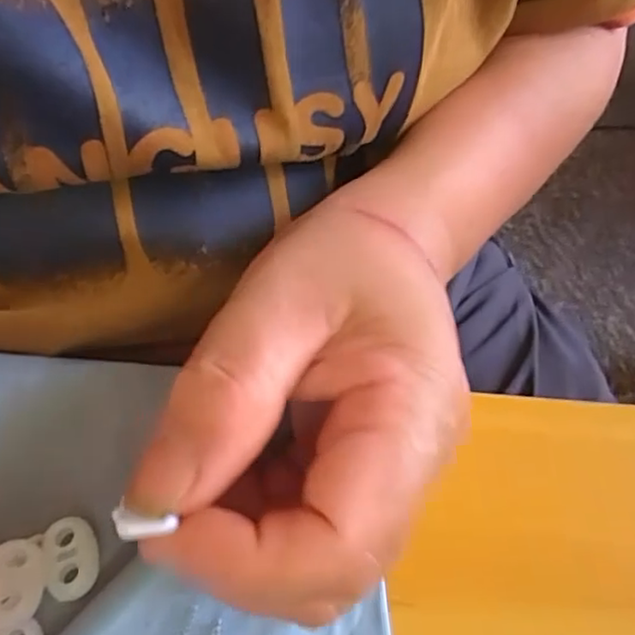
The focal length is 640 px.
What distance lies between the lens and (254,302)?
0.145 m

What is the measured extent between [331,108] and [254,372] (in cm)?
10.9

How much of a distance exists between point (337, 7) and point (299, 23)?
0.014 metres

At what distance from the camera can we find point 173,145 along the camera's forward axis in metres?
0.189

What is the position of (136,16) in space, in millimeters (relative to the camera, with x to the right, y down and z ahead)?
(-52, -86, 180)

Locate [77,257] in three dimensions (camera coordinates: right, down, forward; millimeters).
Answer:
(-82, -21, 215)

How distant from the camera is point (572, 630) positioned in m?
0.210

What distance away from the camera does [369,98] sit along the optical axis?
21.1 centimetres

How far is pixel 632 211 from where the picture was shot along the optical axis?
1122 millimetres

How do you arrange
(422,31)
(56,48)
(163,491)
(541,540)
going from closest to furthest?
(163,491)
(56,48)
(422,31)
(541,540)

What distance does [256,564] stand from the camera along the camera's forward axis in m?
0.118

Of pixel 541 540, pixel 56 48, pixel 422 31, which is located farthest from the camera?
pixel 541 540

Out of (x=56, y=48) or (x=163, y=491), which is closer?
(x=163, y=491)

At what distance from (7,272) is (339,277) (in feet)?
0.420

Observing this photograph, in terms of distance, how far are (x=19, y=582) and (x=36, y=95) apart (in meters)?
0.129

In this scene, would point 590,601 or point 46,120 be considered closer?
point 46,120

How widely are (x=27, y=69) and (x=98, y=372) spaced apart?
10.2cm

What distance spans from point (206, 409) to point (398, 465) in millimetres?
40

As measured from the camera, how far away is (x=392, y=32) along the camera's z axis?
0.205m

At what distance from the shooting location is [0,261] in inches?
8.33

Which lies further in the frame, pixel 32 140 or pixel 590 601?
pixel 590 601

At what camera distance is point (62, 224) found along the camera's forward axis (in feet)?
0.693

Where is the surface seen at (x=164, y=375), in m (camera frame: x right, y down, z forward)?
(-0.051, 0.019, 0.213)
